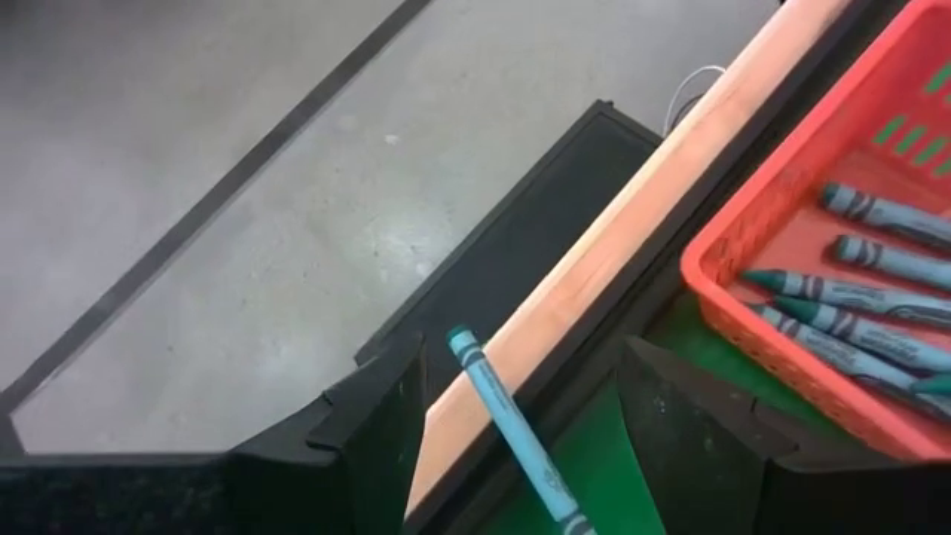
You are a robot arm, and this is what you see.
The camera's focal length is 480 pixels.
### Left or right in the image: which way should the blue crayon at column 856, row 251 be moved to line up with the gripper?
Left.

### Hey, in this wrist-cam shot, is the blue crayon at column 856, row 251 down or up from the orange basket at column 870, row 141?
Down.

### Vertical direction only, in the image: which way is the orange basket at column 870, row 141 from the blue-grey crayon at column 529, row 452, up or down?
Up.

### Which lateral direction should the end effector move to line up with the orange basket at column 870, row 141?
Right.

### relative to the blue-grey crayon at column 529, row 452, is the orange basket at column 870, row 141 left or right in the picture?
Right.

